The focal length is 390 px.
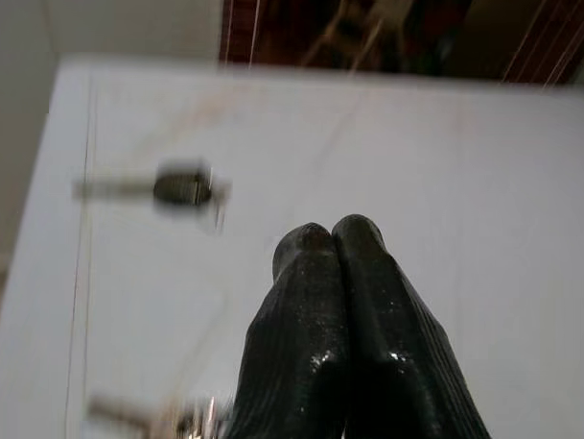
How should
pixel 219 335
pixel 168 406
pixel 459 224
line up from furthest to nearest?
1. pixel 459 224
2. pixel 219 335
3. pixel 168 406

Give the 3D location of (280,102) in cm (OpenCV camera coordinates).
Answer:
(-1.1, -11.4, 37.3)

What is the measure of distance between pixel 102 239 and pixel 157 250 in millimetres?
29

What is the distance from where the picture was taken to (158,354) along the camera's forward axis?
15.7cm

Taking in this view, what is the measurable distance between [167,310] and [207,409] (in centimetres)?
4.9

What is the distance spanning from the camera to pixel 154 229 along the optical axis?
0.210 metres

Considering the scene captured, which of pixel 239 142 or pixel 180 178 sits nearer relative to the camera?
pixel 180 178

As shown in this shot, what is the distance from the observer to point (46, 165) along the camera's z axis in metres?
0.235

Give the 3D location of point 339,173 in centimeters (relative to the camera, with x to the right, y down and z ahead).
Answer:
(3.6, -3.5, 29.4)

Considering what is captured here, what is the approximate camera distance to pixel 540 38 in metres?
1.028

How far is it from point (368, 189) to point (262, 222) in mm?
94

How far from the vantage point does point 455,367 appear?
0.060m

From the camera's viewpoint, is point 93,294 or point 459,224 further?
point 459,224

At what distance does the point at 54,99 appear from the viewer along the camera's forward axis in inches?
11.73

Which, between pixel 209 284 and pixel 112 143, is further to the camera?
pixel 112 143

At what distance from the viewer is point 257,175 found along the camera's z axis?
26.8 centimetres

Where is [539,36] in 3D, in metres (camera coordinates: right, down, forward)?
(0.668, -0.495, 1.027)

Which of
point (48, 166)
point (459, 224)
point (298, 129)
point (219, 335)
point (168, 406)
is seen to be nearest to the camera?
point (168, 406)

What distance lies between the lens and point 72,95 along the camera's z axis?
1.008 ft

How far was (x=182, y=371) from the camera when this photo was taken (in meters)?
0.153

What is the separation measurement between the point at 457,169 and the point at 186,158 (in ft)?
0.765

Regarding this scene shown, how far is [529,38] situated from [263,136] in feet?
3.590

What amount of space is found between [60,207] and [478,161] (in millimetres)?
343
